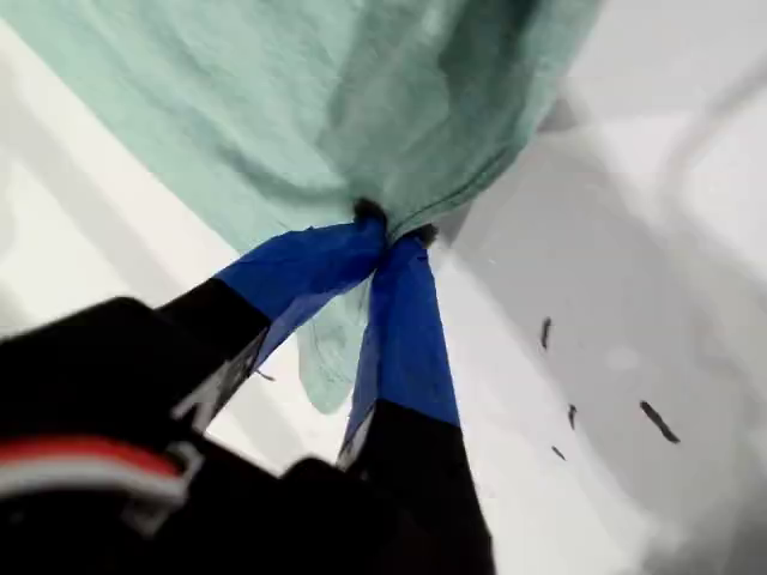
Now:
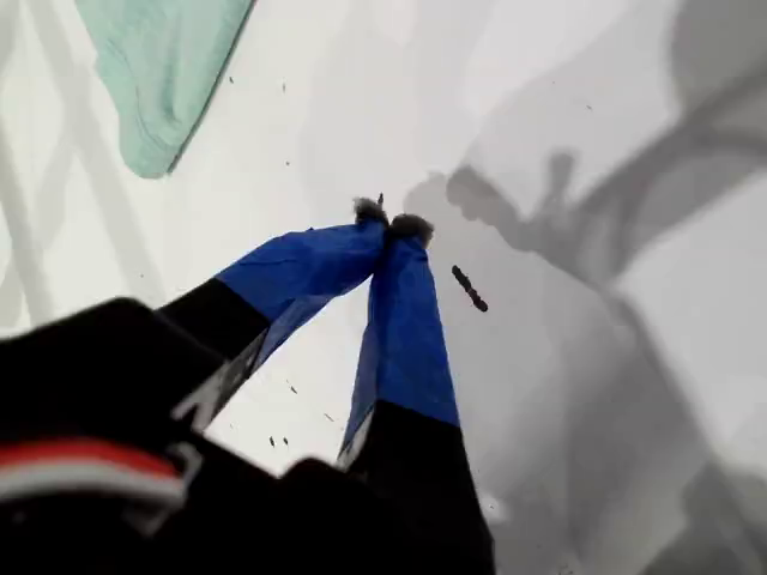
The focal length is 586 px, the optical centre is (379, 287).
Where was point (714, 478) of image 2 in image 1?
out of view
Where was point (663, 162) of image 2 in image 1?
out of view
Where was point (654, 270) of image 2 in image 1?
out of view
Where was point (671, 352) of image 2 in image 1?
out of view
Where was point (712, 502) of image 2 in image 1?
out of view
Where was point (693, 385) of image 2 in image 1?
out of view
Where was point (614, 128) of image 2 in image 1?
out of view
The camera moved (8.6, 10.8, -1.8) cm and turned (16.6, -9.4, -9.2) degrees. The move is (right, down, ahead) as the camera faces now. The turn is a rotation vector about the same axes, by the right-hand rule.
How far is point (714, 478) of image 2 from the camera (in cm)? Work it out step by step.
In image 1: out of view, so can't triangulate
Depth by eye ≈ 15.4 cm
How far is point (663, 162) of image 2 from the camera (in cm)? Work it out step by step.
In image 1: out of view, so can't triangulate
Depth by eye ≈ 15.3 cm
